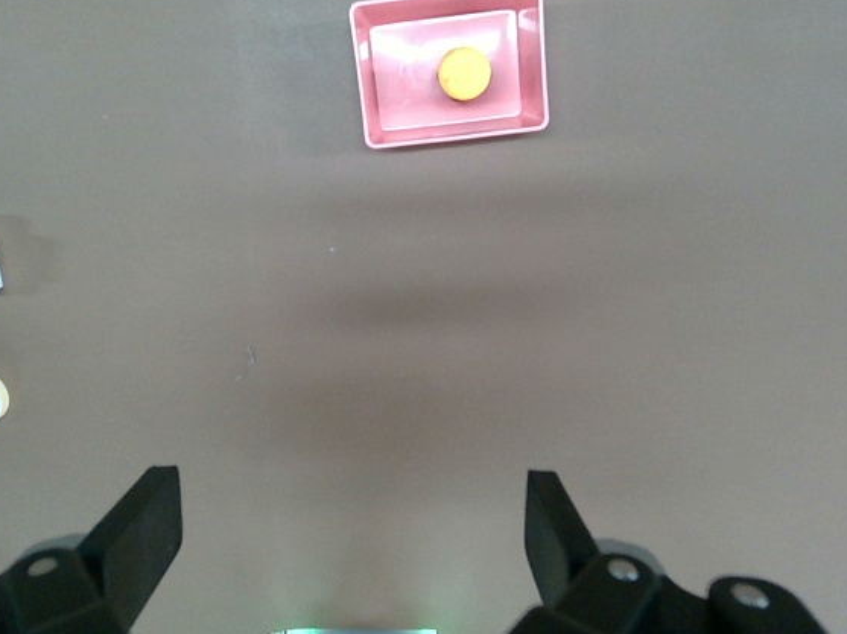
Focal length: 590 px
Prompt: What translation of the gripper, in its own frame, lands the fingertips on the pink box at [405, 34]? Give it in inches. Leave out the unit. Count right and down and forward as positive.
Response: 0.8, -8.8, 14.6

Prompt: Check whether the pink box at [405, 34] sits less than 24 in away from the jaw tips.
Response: yes

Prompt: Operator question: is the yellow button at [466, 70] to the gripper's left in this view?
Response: no

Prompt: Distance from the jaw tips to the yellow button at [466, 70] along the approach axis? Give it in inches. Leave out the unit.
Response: 12.2

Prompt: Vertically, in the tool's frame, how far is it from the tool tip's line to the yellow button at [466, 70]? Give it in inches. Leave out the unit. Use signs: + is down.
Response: -7.1

